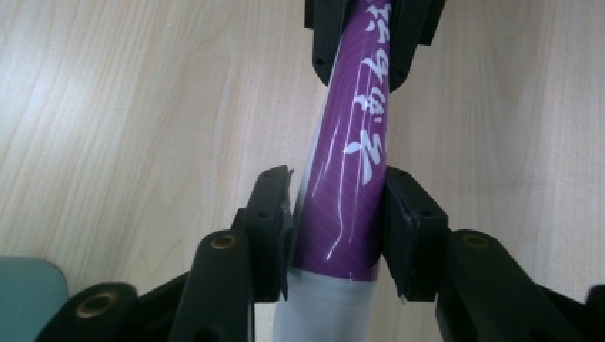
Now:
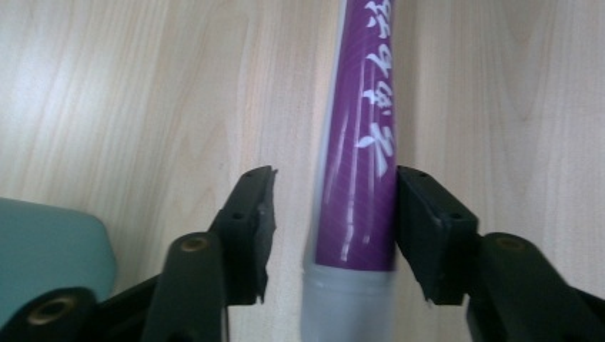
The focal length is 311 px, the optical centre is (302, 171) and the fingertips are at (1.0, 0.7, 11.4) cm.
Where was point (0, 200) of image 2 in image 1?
out of view
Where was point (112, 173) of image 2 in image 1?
[76, 217]
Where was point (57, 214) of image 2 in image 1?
[13, 261]
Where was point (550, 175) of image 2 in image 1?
[539, 248]
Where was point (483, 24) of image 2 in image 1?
[472, 80]
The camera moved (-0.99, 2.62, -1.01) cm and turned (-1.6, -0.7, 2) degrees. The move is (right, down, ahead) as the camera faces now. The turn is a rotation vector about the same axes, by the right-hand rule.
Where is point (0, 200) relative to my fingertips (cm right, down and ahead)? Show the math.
Match in image 1: out of view, so can't triangulate
Depth by eye ≈ 14.3 cm
Right of the camera = (x - centre x) · depth / focal length = (0 - 302) · 14.3 / 311 = -13.9 cm
Down from the camera = (y - centre y) · depth / focal length = (200 - 171) · 14.3 / 311 = 1.3 cm
Offset = (right, down, depth) - fingertips = (-13.9, 1.3, 14.3) - (1.0, 0.7, 11.4) = (-14.9, 0.6, 2.9) cm
Between the fingers? no
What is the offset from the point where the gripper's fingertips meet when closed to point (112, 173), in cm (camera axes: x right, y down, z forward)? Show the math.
Match in image 1: (76, 217)
Lens distortion: small
Corrected for the turn = (76, 217) rotated by (1.6, 0.7, -2) degrees = (84, 215)
Shift in y = 215 - 173 = 42 px
Pixels from centre = 215 - 171 = 44 px
Depth = (focal length · move down - pixels from centre · move ahead) / shift = (311 · 2.62 - 44 · (-1.01)) / 42 = (814.82 - (-44.44)) / 42 = 859.26 / 42 = 20.5 cm
Right of the camera ≈ -12.7 cm
Down from the camera ≈ 0.1 cm
Offset = (right, down, depth) - fingertips = (-12.7, 0.1, 20.5) - (1.0, 0.7, 11.4) = (-13.7, -0.6, 9.1) cm
Between the fingers? no
